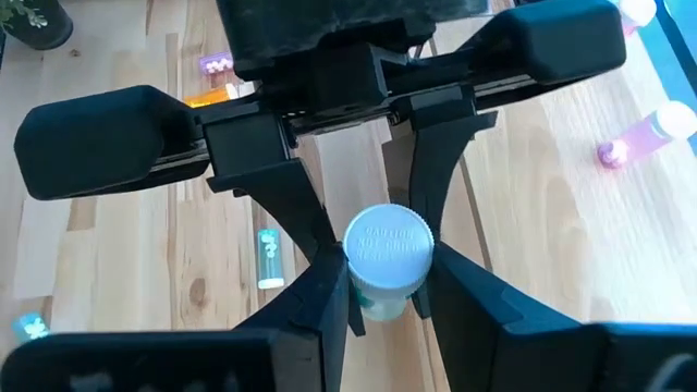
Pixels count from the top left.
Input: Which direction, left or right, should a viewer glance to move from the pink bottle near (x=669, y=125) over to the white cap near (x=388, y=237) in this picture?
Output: left
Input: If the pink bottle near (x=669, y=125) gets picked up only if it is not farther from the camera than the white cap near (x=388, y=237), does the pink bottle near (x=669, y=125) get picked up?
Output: no
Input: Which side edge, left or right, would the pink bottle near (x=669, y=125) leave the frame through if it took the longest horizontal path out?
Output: left
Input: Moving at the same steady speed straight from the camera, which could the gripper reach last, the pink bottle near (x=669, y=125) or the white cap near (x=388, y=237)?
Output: the pink bottle
